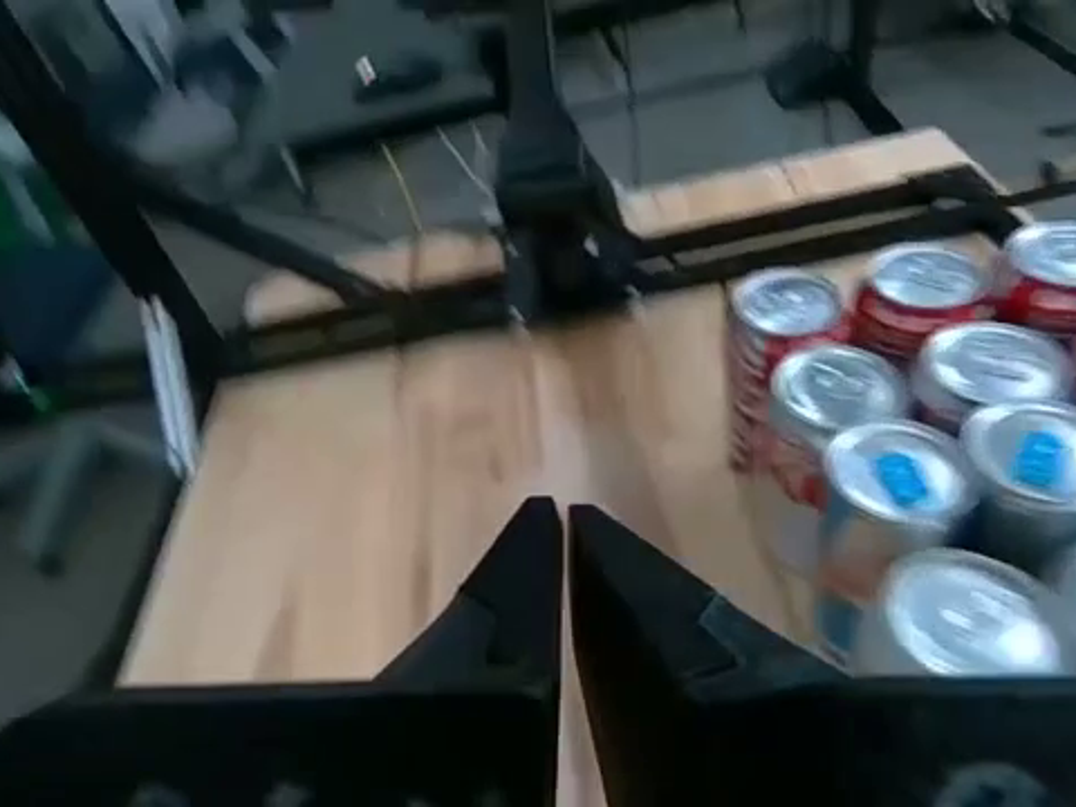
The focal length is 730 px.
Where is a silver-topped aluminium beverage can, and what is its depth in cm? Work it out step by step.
Position in the image: (1056, 474)
Edge pixels: (1042, 401), (1061, 552)
Span in pixels = sqrt((1061 - 1042)^2 + (552 - 401)^2) = 152 px
Real span ≈ 6.1 cm
Distance from the camera = focal length * real span / span in pixels = 730 * 6.1 / 152 = 29.3 cm
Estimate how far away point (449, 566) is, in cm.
52.0
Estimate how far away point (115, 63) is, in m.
2.739
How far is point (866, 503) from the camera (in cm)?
28.1
